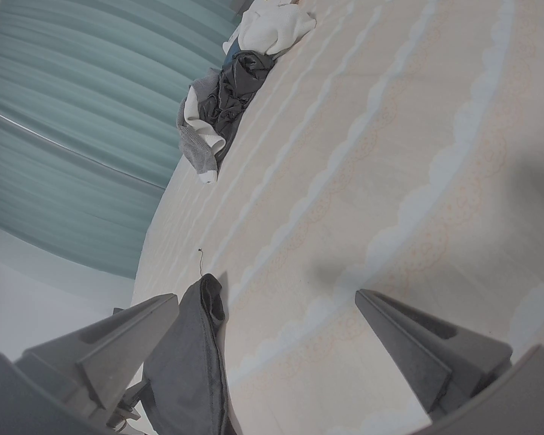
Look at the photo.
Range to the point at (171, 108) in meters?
1.306 m
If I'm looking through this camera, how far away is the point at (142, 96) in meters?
1.161 m
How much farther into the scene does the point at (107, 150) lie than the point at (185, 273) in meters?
0.950 m
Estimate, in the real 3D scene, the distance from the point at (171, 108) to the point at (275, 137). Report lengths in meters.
1.534 m
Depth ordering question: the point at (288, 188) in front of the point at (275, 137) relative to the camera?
Yes
